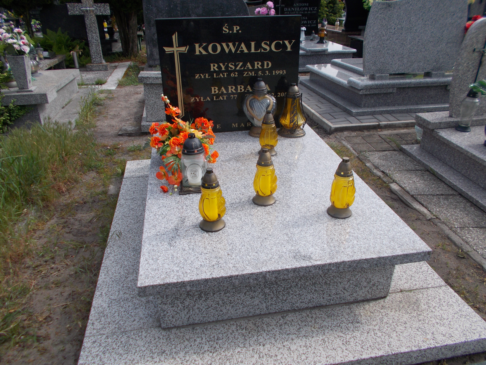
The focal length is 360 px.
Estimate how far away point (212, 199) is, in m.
1.401
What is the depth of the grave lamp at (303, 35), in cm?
665.8
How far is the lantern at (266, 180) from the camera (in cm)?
162.7
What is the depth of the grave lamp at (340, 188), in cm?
154.1
